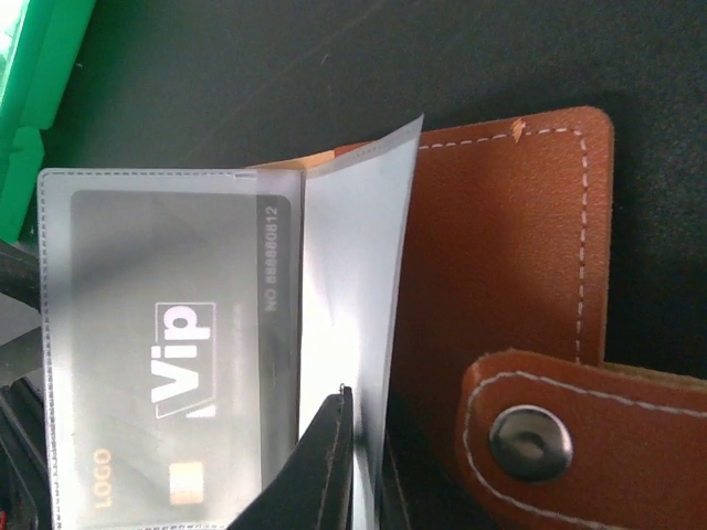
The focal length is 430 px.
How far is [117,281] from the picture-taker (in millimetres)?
109

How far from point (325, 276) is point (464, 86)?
0.166ft

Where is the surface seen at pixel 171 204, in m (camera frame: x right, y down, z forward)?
(-0.045, -0.016, 0.111)

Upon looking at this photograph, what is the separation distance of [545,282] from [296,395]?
0.069 metres

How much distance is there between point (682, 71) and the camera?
0.065m

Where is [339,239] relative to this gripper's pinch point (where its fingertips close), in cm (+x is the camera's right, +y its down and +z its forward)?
(-0.5, -3.9, 0.0)

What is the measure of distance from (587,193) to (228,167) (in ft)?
0.372

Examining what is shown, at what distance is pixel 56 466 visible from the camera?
0.359 ft

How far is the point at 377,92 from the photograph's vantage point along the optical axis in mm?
104

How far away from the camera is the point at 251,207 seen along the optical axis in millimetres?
110

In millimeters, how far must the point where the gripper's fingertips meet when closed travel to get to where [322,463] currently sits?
33

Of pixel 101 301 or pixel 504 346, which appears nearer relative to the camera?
pixel 504 346

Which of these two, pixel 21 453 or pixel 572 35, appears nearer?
pixel 572 35

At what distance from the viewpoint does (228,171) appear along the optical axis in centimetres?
11.1

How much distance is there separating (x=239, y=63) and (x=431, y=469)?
135mm

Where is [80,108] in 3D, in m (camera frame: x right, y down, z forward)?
(-0.157, -0.092, 0.250)

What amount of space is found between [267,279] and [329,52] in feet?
0.205

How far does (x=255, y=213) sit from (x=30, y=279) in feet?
0.200

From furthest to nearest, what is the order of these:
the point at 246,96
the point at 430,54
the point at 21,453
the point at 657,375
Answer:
1. the point at 21,453
2. the point at 246,96
3. the point at 430,54
4. the point at 657,375

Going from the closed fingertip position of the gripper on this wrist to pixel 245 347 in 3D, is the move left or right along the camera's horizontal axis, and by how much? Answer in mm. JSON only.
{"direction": "left", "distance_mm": 29}

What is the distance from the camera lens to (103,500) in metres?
0.111

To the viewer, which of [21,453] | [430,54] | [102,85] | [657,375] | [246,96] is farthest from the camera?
[21,453]

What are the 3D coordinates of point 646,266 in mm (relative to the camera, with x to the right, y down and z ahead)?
(47, 0, 67)

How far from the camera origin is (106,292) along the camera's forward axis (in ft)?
0.356

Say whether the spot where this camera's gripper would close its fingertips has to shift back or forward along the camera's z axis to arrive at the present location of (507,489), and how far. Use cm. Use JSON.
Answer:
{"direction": "back", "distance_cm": 3.7}

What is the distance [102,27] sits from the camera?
0.229 m

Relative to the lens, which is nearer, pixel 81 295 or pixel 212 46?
pixel 81 295
